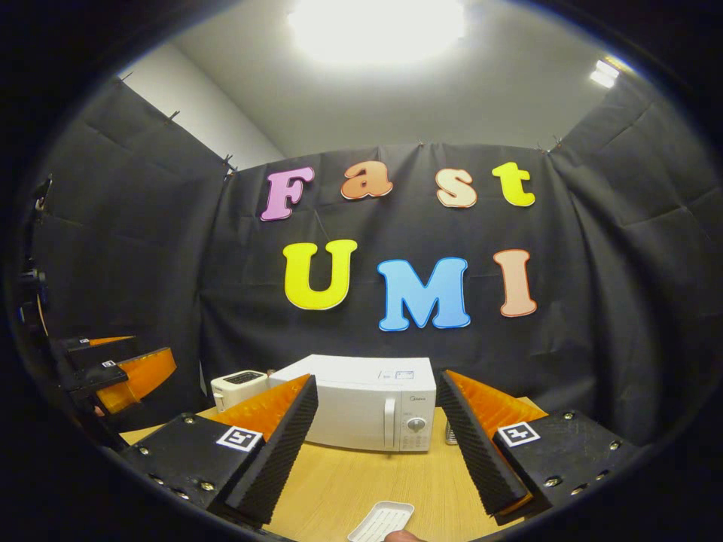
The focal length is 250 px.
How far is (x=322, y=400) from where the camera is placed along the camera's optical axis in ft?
1.577

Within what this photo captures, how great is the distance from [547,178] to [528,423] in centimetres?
135.9

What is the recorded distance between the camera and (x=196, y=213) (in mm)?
1050

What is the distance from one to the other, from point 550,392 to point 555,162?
4.153 feet

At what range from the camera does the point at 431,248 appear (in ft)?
3.029

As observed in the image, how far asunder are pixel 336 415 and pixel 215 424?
0.504 metres

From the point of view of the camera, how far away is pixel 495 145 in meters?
1.015

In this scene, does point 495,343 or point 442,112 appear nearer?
point 495,343

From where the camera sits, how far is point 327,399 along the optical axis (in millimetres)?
479

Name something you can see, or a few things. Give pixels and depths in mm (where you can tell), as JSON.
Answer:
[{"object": "white ridged tray", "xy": [381, 521]}, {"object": "table", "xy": [358, 482]}, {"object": "vertical handle", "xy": [388, 420], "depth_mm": 431}, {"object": "round dial", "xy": [416, 424], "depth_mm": 426}, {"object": "white toaster", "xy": [238, 388]}]

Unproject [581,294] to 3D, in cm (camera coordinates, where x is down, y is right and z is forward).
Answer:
(10.7, 92.0, 69.2)

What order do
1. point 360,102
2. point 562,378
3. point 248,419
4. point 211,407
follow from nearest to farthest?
point 248,419 → point 562,378 → point 211,407 → point 360,102

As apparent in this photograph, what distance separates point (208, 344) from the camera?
0.968 m

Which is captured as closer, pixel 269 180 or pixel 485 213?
pixel 485 213

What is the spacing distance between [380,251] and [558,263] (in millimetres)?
779

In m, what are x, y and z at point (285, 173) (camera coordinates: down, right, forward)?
(-0.593, -0.417, 1.155)

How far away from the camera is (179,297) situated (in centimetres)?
95.5

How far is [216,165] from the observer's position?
1.152 meters
